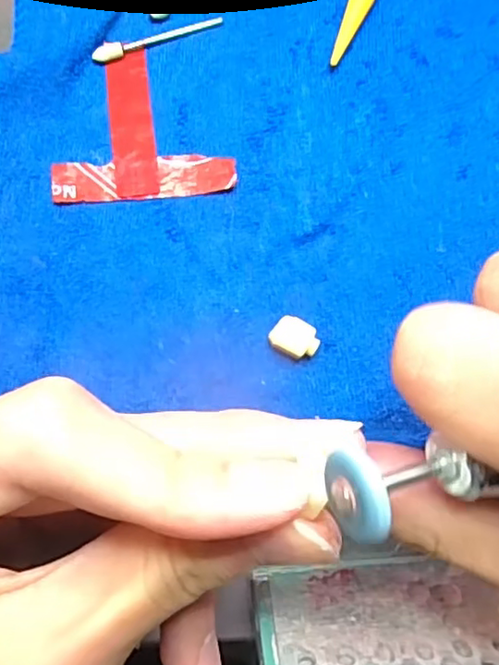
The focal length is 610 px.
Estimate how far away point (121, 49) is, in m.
0.207
